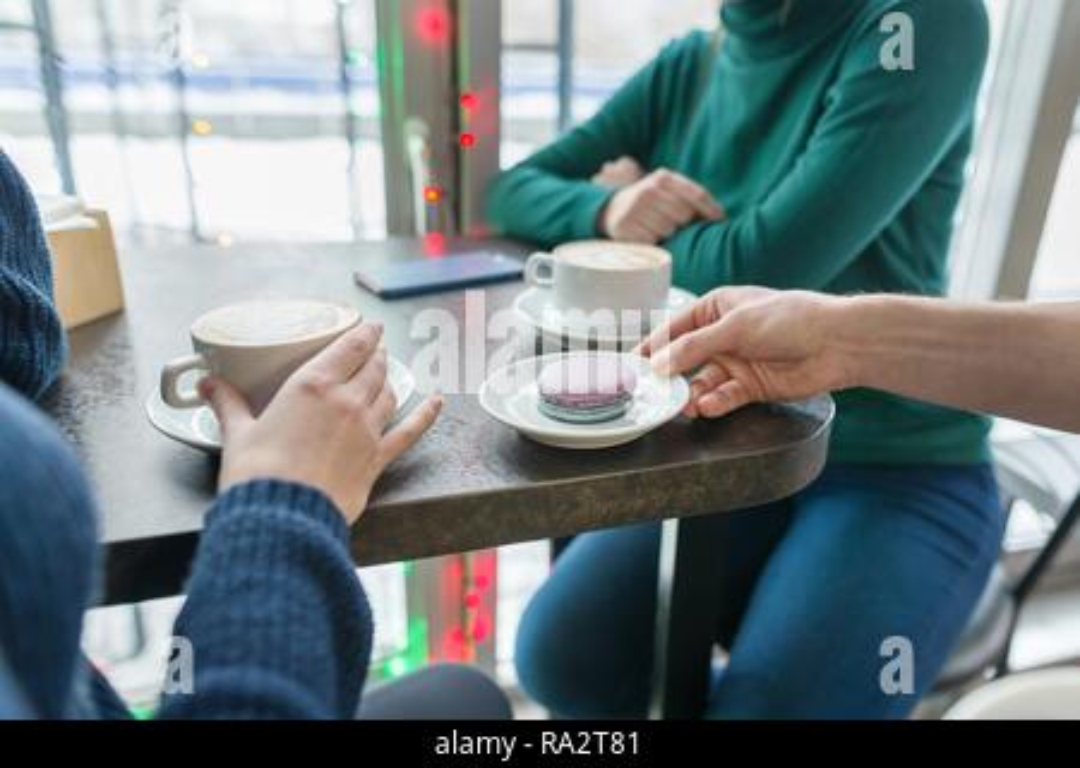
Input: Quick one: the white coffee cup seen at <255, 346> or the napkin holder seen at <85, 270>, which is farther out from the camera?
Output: The napkin holder
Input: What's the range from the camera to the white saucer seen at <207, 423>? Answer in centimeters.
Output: About 65.6 centimeters
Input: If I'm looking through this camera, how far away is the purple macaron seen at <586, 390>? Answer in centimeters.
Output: About 67.8 centimeters
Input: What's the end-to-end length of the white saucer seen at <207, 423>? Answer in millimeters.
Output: About 153 millimeters
